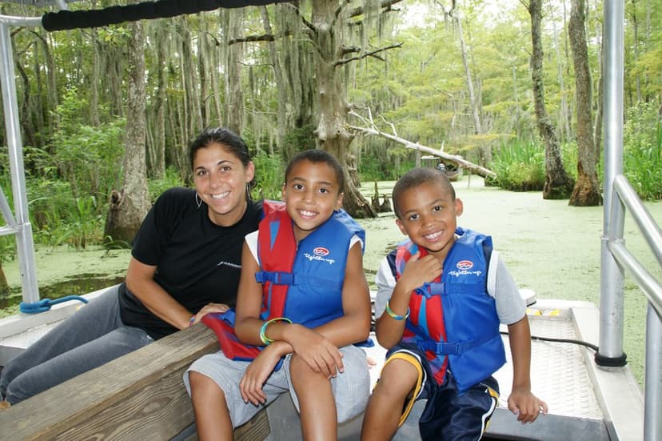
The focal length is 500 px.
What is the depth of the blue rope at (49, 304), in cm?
230.7
